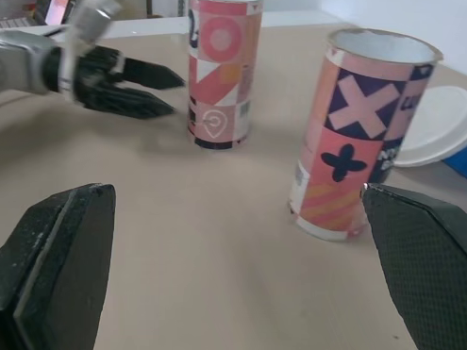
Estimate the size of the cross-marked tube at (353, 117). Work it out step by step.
Real size: about 15.5 cm
Edges: (303, 228), (392, 32)
Size in the image = sqrt((392 - 303)^2 + (228 - 32)^2) = 215 px
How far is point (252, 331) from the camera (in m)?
0.23
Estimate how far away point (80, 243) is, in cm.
7.0
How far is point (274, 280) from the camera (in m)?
0.26
